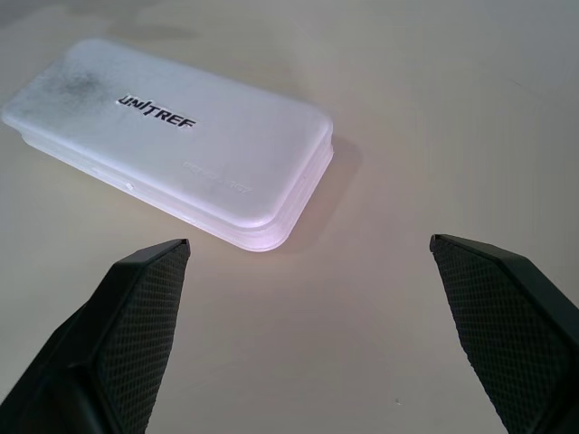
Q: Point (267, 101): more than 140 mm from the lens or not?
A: yes
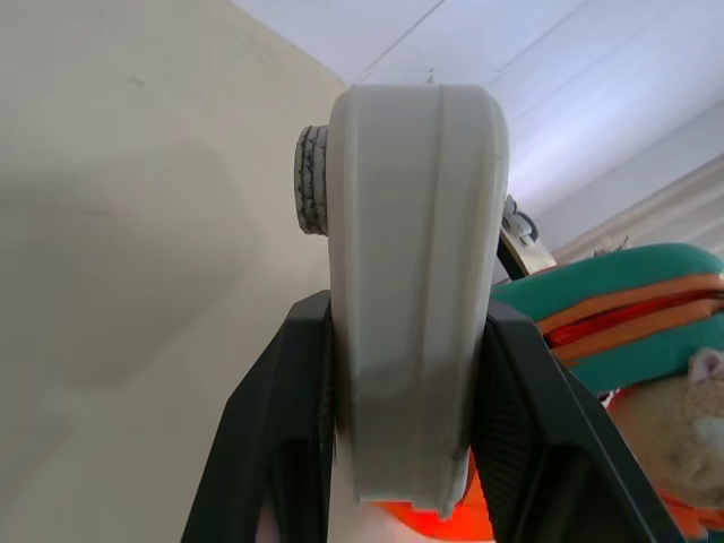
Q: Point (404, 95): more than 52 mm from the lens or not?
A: yes
